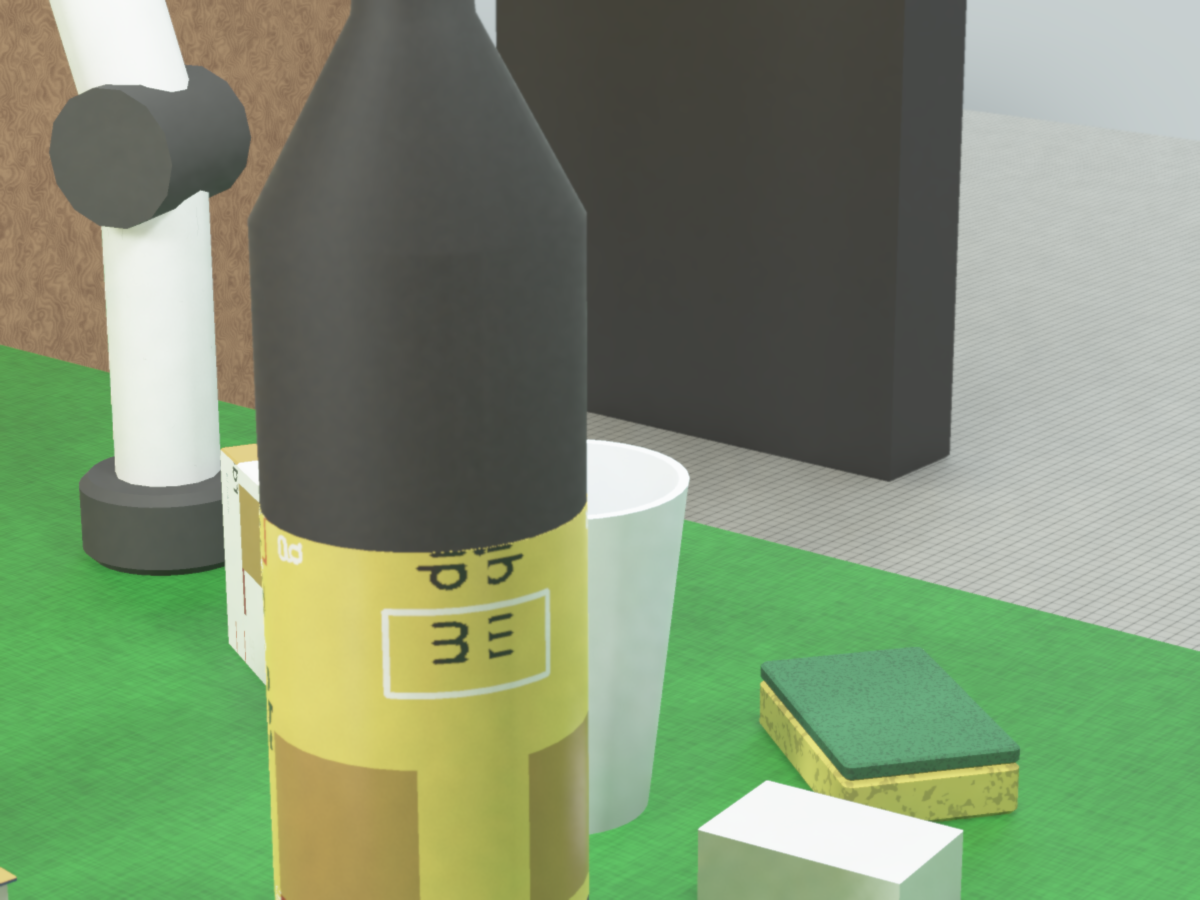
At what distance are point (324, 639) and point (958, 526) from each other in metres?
2.661

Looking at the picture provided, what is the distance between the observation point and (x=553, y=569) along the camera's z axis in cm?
71.8

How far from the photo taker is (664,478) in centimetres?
91.0

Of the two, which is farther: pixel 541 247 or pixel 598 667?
pixel 598 667

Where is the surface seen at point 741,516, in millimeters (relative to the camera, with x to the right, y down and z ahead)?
(173, 81, 3363)

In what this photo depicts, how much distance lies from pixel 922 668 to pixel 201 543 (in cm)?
32.3

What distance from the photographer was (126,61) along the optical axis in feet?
3.573

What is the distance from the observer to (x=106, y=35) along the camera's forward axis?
42.78 inches

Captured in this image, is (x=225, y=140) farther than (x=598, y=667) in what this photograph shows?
Yes

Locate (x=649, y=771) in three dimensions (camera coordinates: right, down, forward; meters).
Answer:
(0.016, 0.107, 0.914)

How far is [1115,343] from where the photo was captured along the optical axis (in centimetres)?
412.8

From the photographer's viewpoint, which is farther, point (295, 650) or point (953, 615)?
point (953, 615)

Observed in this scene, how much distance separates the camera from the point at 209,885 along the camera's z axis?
2.838 ft

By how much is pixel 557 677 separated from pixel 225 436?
2.040ft

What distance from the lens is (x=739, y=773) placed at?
0.946 m

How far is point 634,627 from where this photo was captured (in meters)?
0.877

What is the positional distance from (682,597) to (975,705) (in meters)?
0.198
